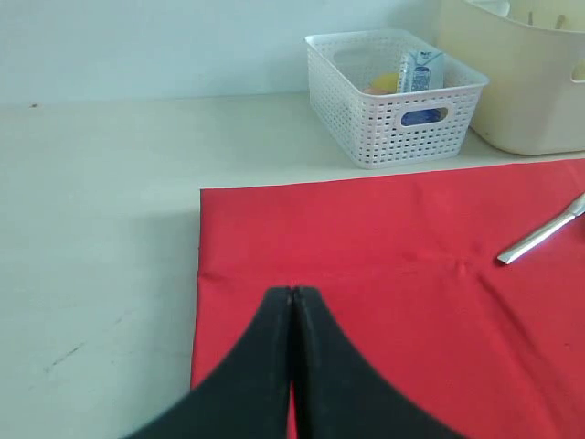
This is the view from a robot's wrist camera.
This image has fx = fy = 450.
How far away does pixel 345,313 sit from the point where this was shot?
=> 32.8 centimeters
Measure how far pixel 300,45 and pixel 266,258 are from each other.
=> 38.3 centimeters
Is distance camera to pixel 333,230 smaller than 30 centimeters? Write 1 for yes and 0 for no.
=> 0
